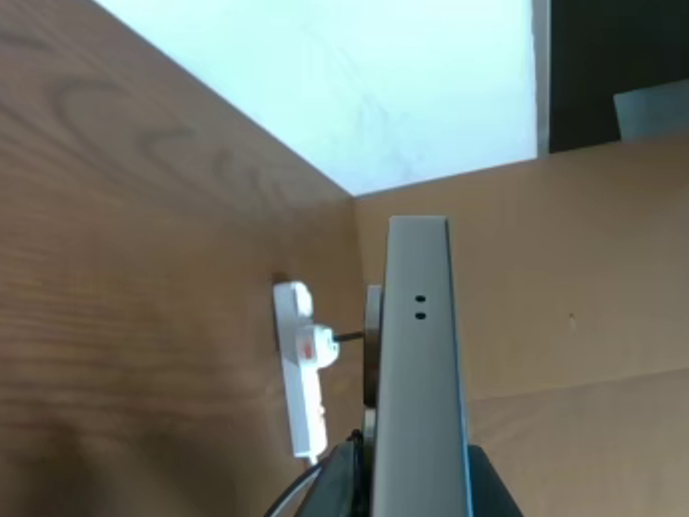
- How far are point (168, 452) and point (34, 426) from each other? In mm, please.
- 145 mm
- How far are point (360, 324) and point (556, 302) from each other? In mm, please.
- 345 mm
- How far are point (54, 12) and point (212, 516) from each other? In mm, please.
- 425 mm
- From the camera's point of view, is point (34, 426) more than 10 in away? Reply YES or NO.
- YES
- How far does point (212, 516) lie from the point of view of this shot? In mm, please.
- 586 mm
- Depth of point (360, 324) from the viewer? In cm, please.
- 115.4 cm
